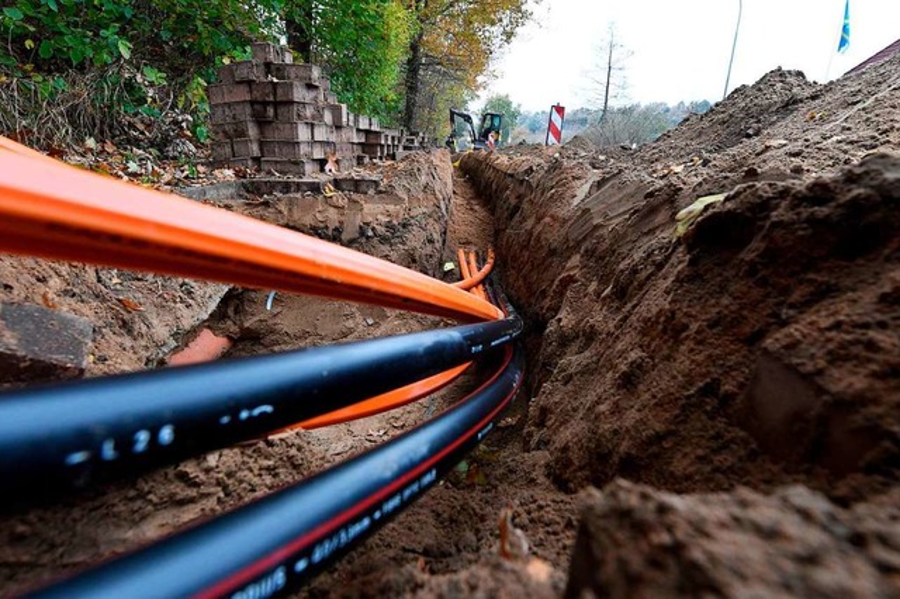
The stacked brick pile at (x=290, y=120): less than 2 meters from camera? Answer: no
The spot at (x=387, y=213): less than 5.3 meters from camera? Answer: yes
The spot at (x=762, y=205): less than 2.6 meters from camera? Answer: yes
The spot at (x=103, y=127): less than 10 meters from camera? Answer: yes
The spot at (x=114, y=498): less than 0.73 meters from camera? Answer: no
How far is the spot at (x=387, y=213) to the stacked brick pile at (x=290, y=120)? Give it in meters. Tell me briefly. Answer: Somewhere around 0.97 meters.
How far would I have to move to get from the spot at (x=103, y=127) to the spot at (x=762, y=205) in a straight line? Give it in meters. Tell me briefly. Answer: About 4.58 meters.
